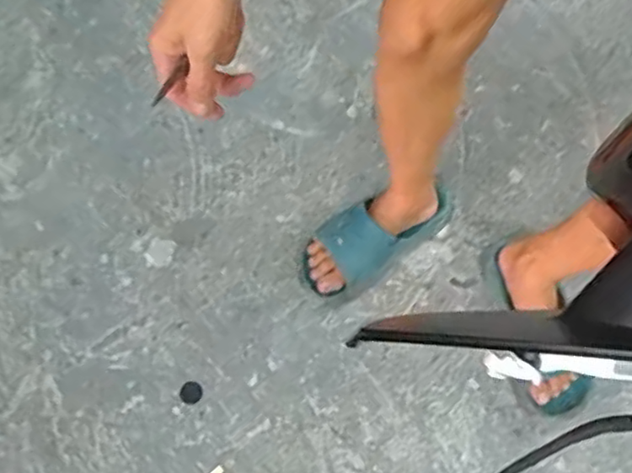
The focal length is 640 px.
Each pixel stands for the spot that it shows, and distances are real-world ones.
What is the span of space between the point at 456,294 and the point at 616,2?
0.631 m

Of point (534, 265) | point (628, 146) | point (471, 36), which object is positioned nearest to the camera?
point (628, 146)

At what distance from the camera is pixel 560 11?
1.150m

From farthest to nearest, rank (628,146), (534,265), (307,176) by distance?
(307,176)
(534,265)
(628,146)

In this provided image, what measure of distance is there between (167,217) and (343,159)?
294 millimetres

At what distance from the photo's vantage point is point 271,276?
974 mm

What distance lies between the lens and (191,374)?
0.919m

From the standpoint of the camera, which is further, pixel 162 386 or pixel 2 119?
pixel 2 119

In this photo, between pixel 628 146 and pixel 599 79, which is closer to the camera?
pixel 628 146

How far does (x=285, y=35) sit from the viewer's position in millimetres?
1127

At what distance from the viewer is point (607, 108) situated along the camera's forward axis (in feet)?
3.545

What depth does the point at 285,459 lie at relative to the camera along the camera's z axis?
2.875 feet

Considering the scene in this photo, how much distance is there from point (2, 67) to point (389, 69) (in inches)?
29.60

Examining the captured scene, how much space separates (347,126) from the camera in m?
1.067

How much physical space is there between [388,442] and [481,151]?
486 mm

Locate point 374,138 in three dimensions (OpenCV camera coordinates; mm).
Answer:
(96, -160, 1051)

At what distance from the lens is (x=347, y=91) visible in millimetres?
1087

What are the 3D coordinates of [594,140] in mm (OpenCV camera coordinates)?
(461, -160, 1064)

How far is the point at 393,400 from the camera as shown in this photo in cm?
90.7

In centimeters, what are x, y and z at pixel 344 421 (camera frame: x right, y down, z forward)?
(3.9, 25.8, 89.7)

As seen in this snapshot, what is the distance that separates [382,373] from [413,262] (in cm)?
17.7

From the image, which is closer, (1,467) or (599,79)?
(1,467)

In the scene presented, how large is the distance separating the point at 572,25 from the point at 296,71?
19.59 inches
